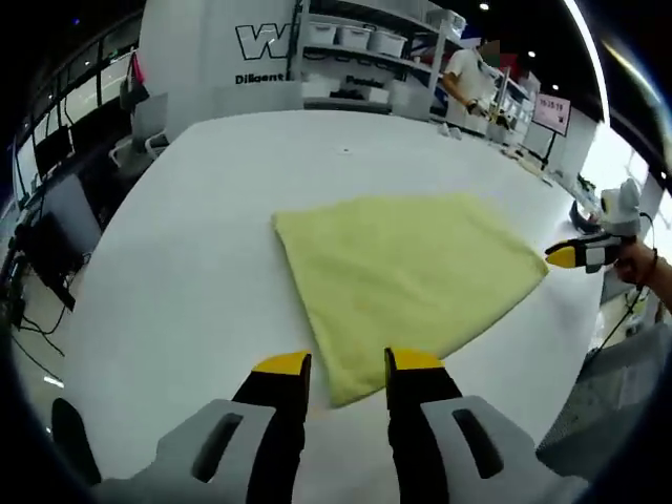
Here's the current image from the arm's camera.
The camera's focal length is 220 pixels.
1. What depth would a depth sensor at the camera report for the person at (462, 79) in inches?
39.0
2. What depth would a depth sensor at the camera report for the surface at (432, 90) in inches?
74.2
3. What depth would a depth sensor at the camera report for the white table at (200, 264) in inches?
7.8
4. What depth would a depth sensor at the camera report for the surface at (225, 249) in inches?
8.5
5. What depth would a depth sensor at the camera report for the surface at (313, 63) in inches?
72.2
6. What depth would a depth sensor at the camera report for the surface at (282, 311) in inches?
7.0
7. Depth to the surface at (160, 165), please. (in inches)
14.7
